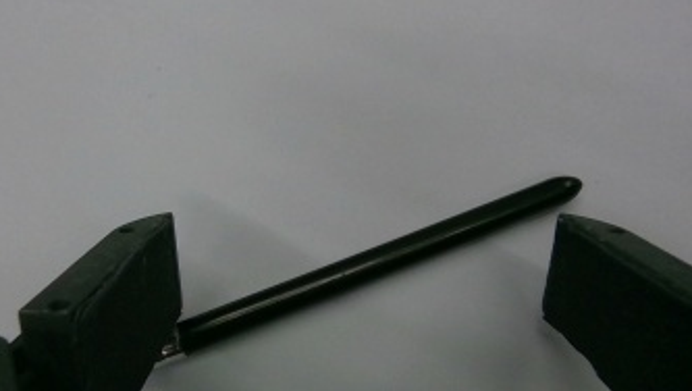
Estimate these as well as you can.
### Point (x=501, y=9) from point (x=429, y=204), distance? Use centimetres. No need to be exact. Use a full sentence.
The estimated distance from point (x=429, y=204) to point (x=501, y=9) is 7 cm.

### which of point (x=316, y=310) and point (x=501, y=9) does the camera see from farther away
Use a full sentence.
When point (x=316, y=310) and point (x=501, y=9) are compared by camera distance, the farther is point (x=501, y=9).

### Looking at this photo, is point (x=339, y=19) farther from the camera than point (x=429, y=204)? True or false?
True

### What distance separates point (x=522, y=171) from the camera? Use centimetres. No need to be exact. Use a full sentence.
The camera sees point (x=522, y=171) at a depth of 12 cm.

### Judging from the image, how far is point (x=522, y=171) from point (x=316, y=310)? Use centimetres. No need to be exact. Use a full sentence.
Measured point to point, point (x=522, y=171) and point (x=316, y=310) are 6 cm apart.

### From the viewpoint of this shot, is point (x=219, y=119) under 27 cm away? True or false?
True

